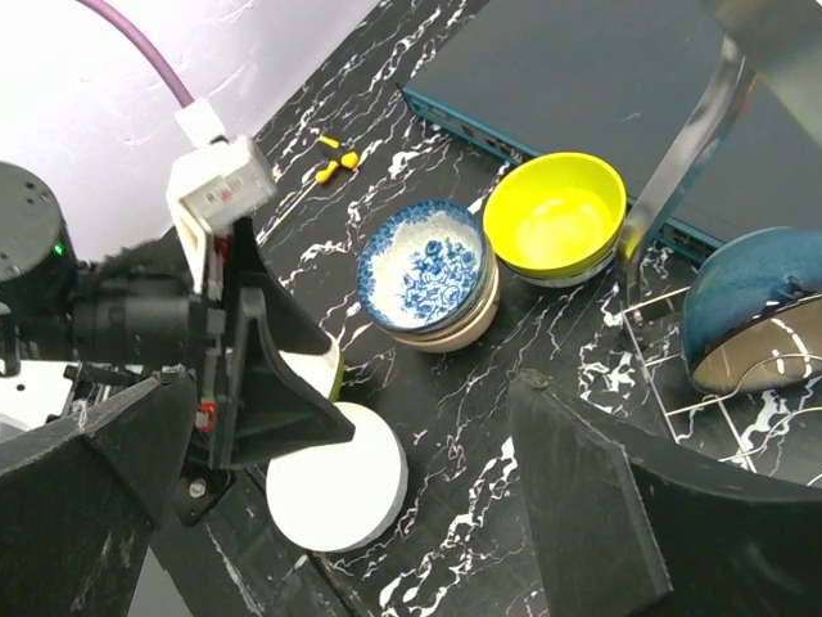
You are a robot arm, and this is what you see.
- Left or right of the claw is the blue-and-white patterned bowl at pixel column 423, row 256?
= right
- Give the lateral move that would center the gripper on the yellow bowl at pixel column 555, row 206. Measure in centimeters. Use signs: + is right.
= 16.9
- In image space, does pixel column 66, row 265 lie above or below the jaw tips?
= above
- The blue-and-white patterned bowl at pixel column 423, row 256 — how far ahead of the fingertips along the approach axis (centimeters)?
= 28.3
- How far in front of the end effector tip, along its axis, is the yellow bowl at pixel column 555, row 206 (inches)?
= 12.0
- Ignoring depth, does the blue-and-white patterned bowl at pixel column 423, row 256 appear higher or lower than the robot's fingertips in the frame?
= higher
